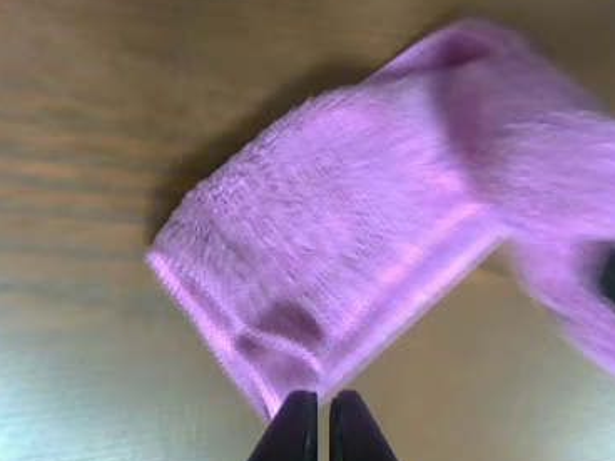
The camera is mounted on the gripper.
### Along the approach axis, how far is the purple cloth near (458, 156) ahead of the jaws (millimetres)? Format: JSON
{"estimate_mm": 158}

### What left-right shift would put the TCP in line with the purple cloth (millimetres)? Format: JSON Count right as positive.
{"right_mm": 61}

